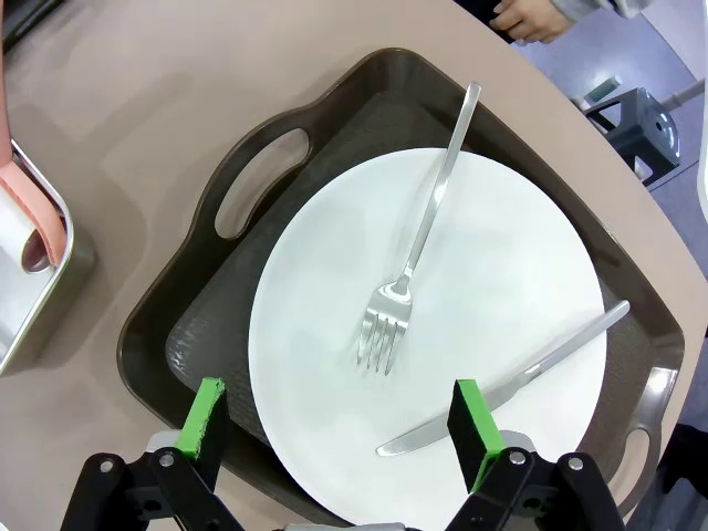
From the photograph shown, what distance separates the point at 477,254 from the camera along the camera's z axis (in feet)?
0.841

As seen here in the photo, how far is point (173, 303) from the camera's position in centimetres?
21.8

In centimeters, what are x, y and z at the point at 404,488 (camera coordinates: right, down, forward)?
(3.1, 13.5, 22.5)

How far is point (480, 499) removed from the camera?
76 millimetres

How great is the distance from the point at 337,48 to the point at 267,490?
0.310 m

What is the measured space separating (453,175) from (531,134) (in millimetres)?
110

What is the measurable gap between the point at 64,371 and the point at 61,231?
9.7 centimetres

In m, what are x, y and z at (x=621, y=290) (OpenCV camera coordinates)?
(0.229, 0.015, 0.293)

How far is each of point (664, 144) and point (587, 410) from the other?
1.423 meters

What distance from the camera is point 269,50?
0.263 metres

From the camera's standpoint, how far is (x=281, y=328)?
0.220 metres

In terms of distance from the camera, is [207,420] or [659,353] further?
[659,353]

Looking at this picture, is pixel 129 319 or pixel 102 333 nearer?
pixel 129 319

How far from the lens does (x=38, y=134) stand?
21.9 centimetres

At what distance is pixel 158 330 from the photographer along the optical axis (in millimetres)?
215

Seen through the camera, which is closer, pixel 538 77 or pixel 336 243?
pixel 336 243

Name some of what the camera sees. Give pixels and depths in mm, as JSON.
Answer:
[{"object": "knife", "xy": [520, 377], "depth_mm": 251}, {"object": "fork", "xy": [415, 245], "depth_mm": 244}]

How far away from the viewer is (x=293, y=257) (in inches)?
8.84
